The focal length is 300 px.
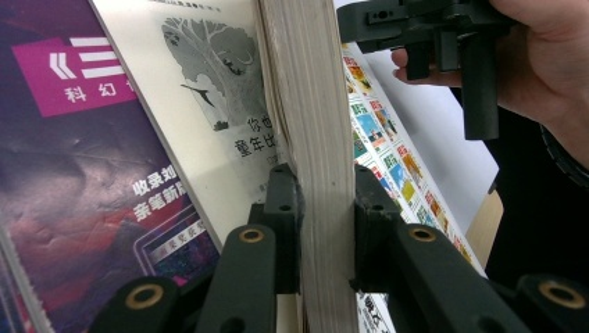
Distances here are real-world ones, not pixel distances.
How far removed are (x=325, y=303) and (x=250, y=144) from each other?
0.072 m

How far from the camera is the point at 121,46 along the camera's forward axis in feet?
0.364

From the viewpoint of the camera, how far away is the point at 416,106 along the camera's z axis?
33.9 cm

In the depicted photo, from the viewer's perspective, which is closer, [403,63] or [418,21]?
[418,21]

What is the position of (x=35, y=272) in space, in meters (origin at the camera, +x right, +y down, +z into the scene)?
(-0.060, 0.025, 0.070)

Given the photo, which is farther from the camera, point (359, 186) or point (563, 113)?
point (563, 113)

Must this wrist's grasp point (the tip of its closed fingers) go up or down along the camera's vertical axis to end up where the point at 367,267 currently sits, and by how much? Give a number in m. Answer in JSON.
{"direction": "down", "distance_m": 0.020}

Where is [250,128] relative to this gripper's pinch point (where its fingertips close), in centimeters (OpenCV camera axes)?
(-3.0, -2.4, 2.4)

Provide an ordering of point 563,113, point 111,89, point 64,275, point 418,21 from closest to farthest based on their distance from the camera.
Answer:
point 64,275 < point 111,89 < point 418,21 < point 563,113

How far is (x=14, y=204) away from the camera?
7.3 centimetres

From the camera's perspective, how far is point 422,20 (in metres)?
0.191

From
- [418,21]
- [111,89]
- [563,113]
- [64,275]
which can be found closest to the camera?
[64,275]

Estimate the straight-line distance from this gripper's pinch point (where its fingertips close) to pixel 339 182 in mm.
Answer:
25

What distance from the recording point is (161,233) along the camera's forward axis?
0.304ft

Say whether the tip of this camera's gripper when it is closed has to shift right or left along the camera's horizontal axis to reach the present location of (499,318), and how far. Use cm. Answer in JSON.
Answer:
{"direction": "right", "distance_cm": 2.1}

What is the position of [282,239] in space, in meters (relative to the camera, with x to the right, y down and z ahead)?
(-0.003, 0.019, 0.077)

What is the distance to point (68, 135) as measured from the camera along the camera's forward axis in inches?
3.43

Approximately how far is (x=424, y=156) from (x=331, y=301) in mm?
237

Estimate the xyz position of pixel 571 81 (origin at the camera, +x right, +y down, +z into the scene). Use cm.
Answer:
(18.1, -5.5, 19.4)

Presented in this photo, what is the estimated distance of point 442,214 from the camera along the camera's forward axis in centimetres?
24.5

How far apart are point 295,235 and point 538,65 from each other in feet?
0.721

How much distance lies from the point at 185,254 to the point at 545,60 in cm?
24.0

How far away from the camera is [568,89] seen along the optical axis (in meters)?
0.199

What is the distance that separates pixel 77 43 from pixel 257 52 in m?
0.086

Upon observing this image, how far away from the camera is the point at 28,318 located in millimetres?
69

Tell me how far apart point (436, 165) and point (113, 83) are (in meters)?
0.287

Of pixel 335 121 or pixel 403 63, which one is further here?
pixel 403 63
